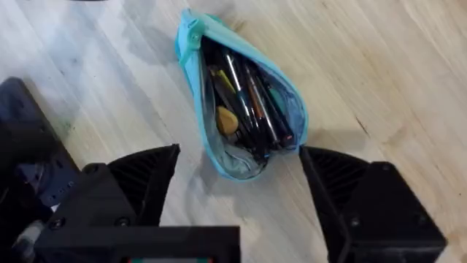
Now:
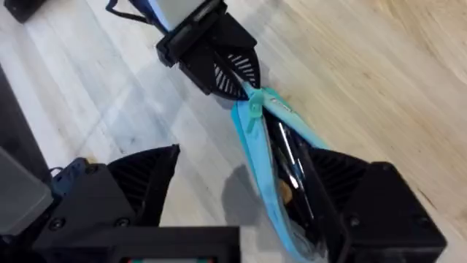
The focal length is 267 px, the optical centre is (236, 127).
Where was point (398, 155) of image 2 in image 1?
[343, 86]
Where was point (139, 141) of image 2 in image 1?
[81, 62]
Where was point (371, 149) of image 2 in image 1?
[319, 80]
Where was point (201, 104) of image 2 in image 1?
[151, 24]
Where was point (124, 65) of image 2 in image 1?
out of view
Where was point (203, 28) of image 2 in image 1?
out of view
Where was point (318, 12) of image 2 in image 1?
out of view
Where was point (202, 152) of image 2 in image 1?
[151, 76]
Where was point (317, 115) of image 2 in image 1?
[271, 42]
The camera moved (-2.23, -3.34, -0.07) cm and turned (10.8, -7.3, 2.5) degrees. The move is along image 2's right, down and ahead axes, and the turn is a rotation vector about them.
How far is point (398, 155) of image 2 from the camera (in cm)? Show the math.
Same point in image 1: (343, 86)
Lens distortion: small
Without the rotation = (343, 86) rotated by (-10.8, 7.3, -2.5) degrees = (382, 130)
Shift in y = 130 - 155 = -25 px
Pixels from centre = 130 - 127 = 3 px
Depth = (focal length * move down - pixels from centre * move ahead) / shift = (267 * (-3.34) - 3 * (-0.07)) / (-25) = (-891.78 - (-0.21)) / (-25) = -891.57 / (-25) = 35.7 cm
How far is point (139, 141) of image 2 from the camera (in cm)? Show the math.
Same point in image 1: (81, 62)
Lens distortion: small
Without the rotation = (81, 62) rotated by (-10.8, 7.3, -2.5) degrees = (125, 121)
Shift in y = 121 - 141 = -20 px
Pixels from centre = 121 - 127 = -6 px
Depth = (focal length * move down - pixels from centre * move ahead) / shift = (267 * (-3.34) - (-6) * (-0.07)) / (-20) = (-891.78 - 0.42) / (-20) = -892.2 / (-20) = 44.6 cm
